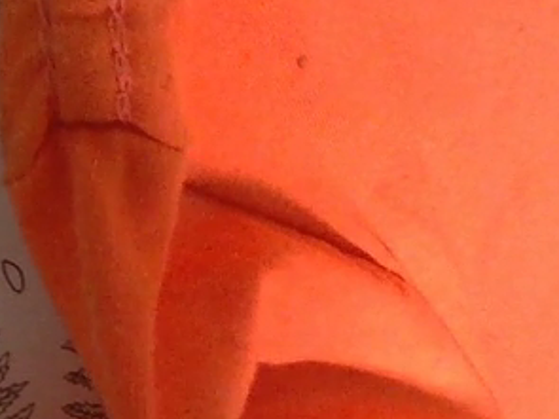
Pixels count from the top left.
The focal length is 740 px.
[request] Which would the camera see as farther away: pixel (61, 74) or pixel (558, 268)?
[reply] pixel (558, 268)
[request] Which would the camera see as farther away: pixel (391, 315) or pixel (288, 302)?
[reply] pixel (391, 315)
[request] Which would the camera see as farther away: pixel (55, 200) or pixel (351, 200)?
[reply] pixel (351, 200)
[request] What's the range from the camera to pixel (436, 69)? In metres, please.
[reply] about 0.148 m
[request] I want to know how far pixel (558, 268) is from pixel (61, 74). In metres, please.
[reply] about 0.156 m
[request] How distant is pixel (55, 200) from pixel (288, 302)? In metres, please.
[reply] about 0.049 m
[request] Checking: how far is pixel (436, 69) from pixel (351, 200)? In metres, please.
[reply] about 0.031 m
